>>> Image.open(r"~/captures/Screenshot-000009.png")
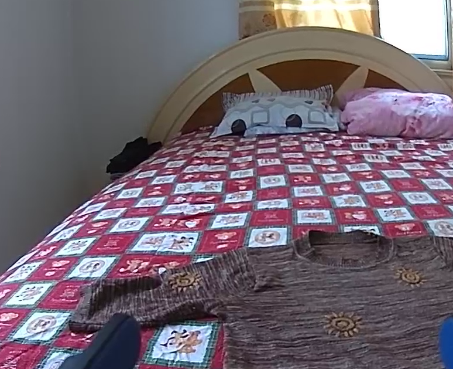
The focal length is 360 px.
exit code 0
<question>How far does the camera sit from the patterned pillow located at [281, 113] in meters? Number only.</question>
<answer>1.72</answer>
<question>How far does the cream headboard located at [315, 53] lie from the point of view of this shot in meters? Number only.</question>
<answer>1.85</answer>
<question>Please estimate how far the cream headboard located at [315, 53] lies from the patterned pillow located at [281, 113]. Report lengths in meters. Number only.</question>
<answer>0.46</answer>
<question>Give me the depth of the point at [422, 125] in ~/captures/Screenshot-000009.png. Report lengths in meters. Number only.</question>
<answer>1.44</answer>
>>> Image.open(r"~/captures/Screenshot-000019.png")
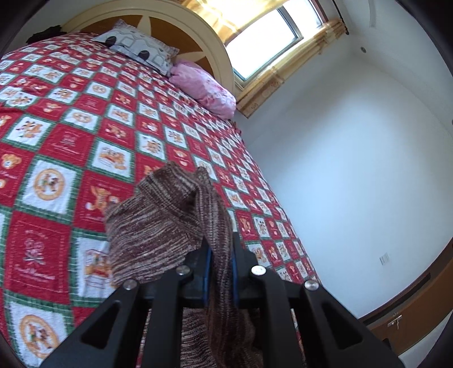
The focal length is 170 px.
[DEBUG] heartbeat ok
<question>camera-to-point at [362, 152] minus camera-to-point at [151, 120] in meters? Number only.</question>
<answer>0.79</answer>
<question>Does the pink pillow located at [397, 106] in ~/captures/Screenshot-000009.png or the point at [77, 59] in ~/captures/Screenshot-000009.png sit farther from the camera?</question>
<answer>point at [77, 59] in ~/captures/Screenshot-000009.png</answer>
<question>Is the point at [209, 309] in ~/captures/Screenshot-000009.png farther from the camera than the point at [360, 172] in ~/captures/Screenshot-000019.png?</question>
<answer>Nope.</answer>
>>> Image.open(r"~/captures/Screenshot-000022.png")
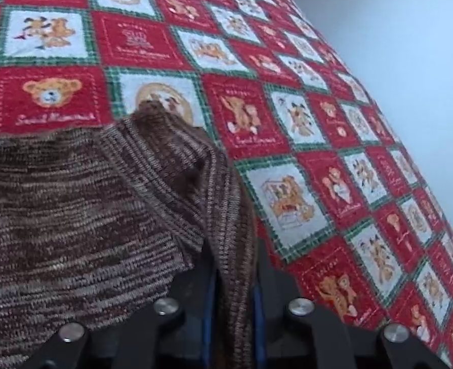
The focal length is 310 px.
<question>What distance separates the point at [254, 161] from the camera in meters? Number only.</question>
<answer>0.27</answer>
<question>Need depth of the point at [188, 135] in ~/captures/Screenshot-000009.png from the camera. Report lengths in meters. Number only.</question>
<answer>1.97</answer>
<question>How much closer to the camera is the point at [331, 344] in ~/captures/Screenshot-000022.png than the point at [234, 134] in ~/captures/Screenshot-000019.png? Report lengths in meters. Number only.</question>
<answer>1.16</answer>
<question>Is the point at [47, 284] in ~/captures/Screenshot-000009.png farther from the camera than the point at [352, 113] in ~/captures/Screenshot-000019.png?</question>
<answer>Nope.</answer>
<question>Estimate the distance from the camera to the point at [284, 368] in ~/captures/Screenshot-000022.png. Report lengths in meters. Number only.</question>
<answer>0.07</answer>
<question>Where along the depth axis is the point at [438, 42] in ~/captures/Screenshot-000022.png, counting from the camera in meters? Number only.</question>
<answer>1.07</answer>
